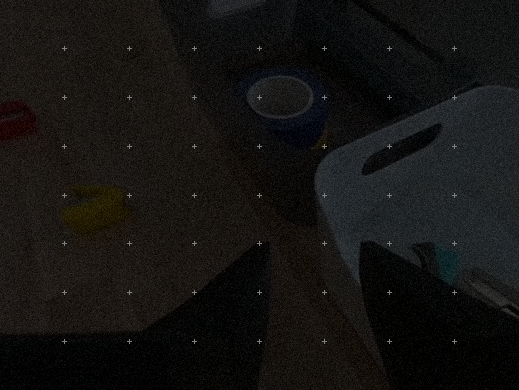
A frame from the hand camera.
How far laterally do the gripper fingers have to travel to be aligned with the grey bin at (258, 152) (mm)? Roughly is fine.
28 left
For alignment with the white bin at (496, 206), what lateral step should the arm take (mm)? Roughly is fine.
127 right
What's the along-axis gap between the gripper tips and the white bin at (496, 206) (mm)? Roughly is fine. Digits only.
118
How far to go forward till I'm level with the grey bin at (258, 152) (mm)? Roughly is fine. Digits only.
109
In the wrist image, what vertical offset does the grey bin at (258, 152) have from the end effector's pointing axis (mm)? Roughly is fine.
6 up
